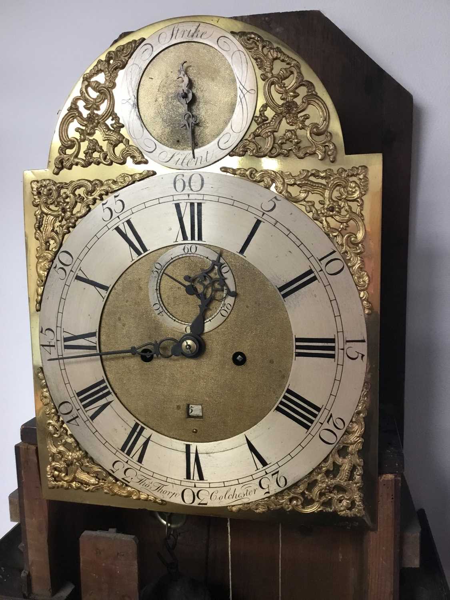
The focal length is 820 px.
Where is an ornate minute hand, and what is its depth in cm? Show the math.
Pixel: (148, 349)
Endpoints: (47, 359), (197, 345)
Span in the image = sqrt((197 - 47)^2 + (359 - 345)^2) = 151 px
Actual span ≈ 13.0 cm
Distance from the camera = focal length * actual span / span in the image = 820 * 13.0 / 151 = 70.6 cm
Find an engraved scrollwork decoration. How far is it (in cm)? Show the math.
Pixel: (327, 209)
Endpoints: (227, 167), (371, 311)
Span in the image = sqrt((371 - 227)^2 + (311 - 167)^2) = 204 px
Actual span ≈ 16.8 cm
Distance from the camera = focal length * actual span / span in the image = 820 * 16.8 / 204 = 67.5 cm
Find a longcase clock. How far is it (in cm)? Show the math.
Pixel: (204, 283)
Endpoints: (186, 20), (225, 513)
Span in the image = sqrt((225 - 186)^2 + (513 - 20)^2) = 495 px
Actual span ≈ 42.2 cm
Distance from the camera = focal length * actual span / span in the image = 820 * 42.2 / 495 = 69.9 cm
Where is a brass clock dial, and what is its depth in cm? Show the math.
Pixel: (237, 361)
Endpoints: (107, 200), (297, 479)
Span in the image = sqrt((297 - 107)^2 + (479 - 200)^2) = 338 px
Actual span ≈ 28.9 cm
Distance from the camera = focal length * actual span / span in the image = 820 * 28.9 / 338 = 70.1 cm
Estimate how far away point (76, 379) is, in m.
0.73
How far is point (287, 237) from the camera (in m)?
0.69
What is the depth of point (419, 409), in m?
0.85
